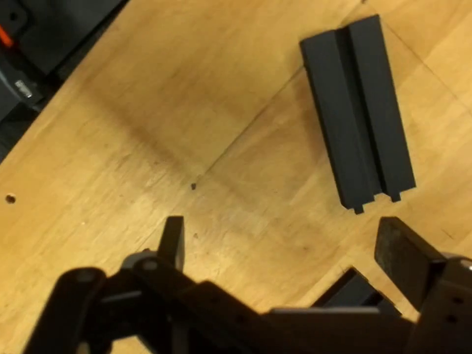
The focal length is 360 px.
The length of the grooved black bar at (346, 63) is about 14.6cm.
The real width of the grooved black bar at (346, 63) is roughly 6.7cm.
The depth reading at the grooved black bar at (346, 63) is 30.3cm.
